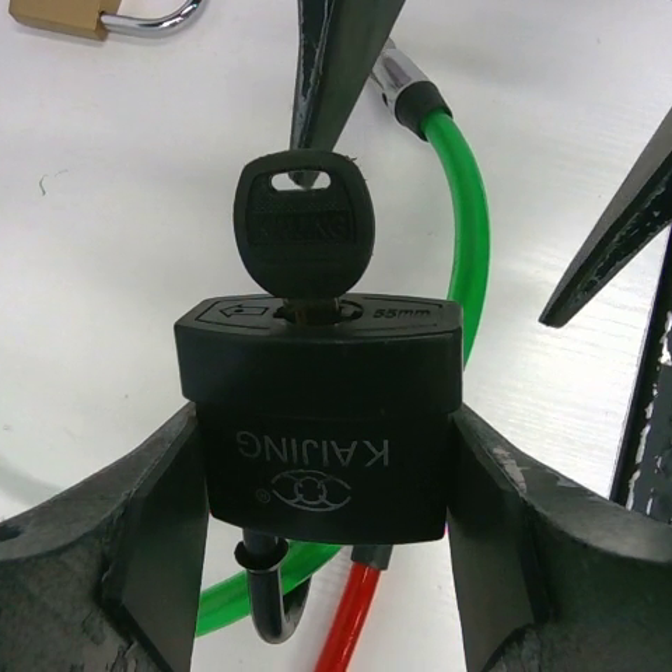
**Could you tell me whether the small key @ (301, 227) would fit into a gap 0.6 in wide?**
No.

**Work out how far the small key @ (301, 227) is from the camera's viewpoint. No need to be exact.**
About 11 cm.

